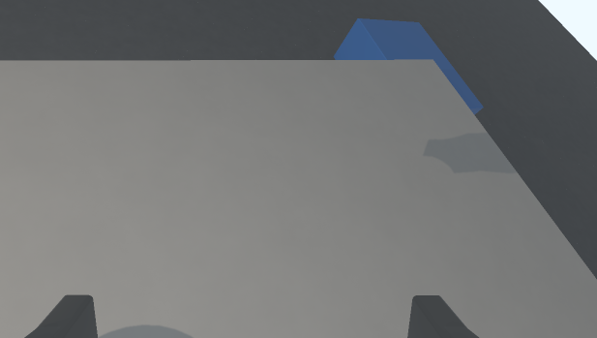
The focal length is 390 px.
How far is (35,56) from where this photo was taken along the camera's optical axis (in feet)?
4.65

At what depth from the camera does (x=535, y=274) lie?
653mm

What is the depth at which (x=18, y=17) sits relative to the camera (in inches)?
58.43

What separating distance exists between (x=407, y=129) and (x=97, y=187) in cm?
52.8

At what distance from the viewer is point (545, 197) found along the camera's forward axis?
2348mm

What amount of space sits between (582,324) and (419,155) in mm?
352

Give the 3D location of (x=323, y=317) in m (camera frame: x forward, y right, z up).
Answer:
(0.451, 0.028, -0.172)

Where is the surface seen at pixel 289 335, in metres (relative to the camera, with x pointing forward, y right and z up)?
(0.421, -0.010, -0.182)

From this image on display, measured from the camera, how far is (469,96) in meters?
2.08

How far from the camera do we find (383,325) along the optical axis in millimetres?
480

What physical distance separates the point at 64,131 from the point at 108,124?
0.05 metres

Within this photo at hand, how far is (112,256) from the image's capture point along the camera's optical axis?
0.39 m

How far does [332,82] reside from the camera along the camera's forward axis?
71.2cm

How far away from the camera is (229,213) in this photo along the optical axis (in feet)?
1.55

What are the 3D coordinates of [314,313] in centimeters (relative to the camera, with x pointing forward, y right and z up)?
(44.9, 1.8, -16.7)
